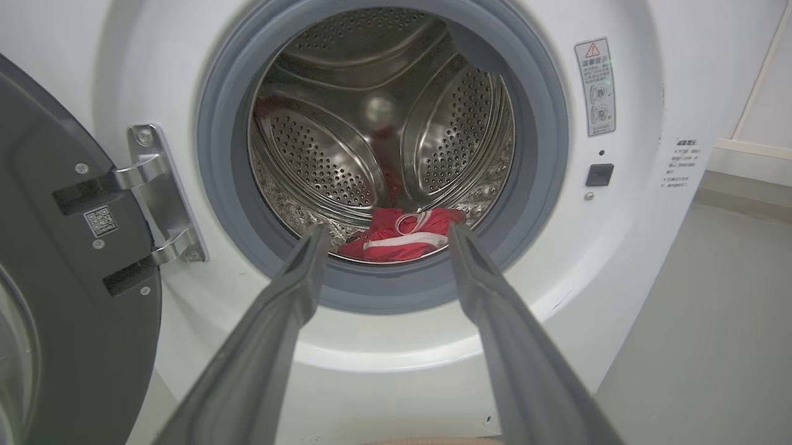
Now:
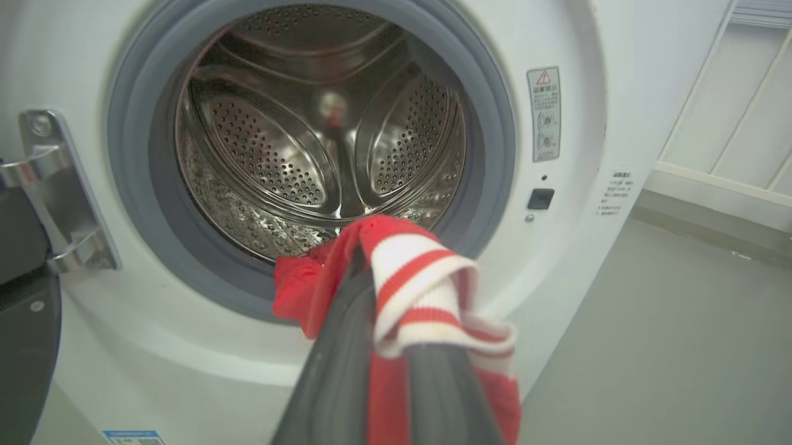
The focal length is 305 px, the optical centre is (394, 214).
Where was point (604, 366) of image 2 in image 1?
[683, 363]
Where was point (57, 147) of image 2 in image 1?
[157, 155]
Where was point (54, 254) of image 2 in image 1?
[157, 247]
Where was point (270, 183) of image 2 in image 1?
[324, 189]
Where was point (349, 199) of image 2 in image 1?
[399, 200]
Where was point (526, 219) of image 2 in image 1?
[585, 197]
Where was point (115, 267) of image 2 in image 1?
[204, 259]
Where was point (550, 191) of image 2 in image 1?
[609, 167]
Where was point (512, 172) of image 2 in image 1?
[566, 148]
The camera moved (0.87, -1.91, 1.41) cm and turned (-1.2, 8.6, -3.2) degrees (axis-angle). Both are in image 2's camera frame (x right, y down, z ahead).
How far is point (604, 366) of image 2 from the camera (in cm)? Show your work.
Same point in image 1: (683, 363)
Lens distortion: too large to triangulate
Depth by eye: about 67.7 cm
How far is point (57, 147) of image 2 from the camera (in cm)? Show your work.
Same point in image 1: (157, 155)
Lens distortion: too large to triangulate
Depth by eye: about 20.8 cm
